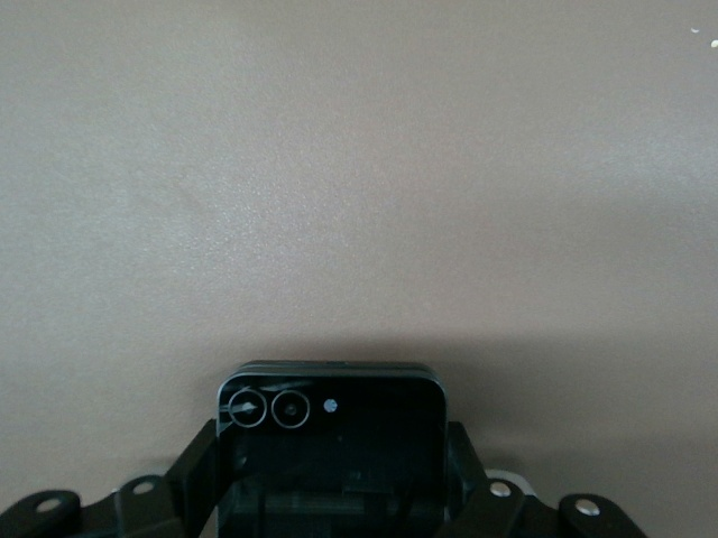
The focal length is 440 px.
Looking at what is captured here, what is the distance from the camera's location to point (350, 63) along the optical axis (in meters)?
0.16

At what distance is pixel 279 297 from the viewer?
0.15 m

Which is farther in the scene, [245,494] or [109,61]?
[109,61]

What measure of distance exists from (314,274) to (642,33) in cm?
15.8

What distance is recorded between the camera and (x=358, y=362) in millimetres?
143

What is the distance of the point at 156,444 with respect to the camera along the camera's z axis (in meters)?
0.15

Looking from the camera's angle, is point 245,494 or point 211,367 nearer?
point 245,494

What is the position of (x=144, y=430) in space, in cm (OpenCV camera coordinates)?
(-7.6, 5.4, 15.0)

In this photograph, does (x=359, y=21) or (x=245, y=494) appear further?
(x=359, y=21)

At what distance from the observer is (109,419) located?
14.9 cm

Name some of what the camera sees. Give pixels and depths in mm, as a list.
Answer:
- black flip phone (332, 446): 131 mm

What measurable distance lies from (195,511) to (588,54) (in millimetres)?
209

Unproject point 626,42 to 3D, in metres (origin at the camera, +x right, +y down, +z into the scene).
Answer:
(0.103, -0.091, 0.168)

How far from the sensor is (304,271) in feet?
0.51

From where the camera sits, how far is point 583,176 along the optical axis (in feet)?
0.54

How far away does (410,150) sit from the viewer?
0.525 ft

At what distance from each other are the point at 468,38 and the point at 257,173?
0.09 metres
